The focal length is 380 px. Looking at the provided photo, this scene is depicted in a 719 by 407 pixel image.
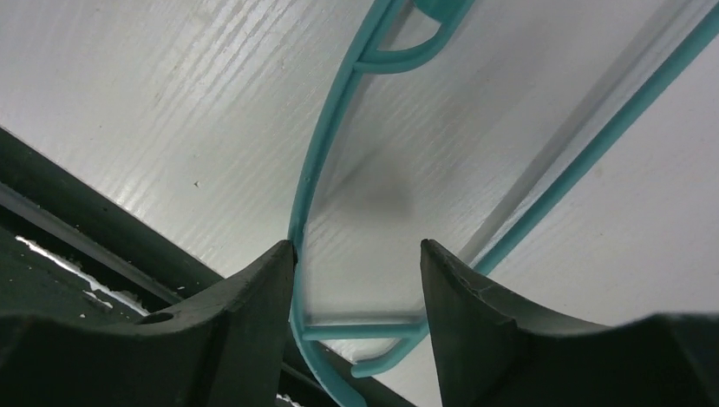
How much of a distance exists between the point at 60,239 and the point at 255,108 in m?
0.116

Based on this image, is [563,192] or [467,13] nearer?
[467,13]

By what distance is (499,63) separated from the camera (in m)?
0.135

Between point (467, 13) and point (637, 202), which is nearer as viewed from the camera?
point (467, 13)

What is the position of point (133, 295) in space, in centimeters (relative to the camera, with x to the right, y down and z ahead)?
(-11.1, 4.5, 18.4)

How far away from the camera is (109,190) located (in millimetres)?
160

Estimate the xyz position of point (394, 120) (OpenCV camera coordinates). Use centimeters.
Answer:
(1.3, -3.2, 14.5)

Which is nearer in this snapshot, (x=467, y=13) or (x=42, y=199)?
(x=467, y=13)

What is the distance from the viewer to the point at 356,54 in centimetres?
13.0

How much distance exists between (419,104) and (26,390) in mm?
132

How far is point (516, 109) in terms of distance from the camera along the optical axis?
0.466 ft

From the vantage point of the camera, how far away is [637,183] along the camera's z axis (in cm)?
15.4

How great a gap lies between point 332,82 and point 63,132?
4.34 inches

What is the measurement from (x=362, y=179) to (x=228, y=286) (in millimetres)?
76

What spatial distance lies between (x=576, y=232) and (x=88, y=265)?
22.5cm

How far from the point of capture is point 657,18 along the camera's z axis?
12.8cm

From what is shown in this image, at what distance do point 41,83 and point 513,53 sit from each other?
176mm

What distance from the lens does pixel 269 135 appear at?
0.486 ft

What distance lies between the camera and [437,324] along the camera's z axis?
0.119 meters

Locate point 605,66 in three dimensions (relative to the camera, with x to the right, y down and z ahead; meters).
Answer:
(0.090, -0.050, 0.135)

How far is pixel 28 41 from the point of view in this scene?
5.32 inches
